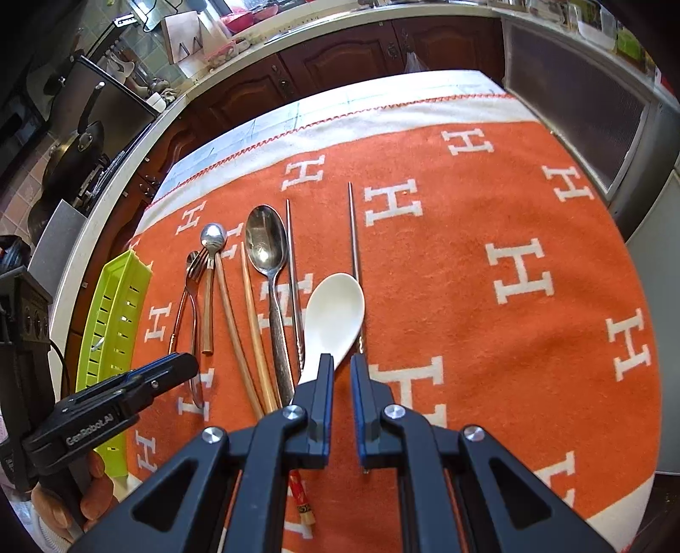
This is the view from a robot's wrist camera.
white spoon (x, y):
(x=334, y=309)
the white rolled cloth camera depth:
No white rolled cloth in view
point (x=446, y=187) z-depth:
18.9 cm
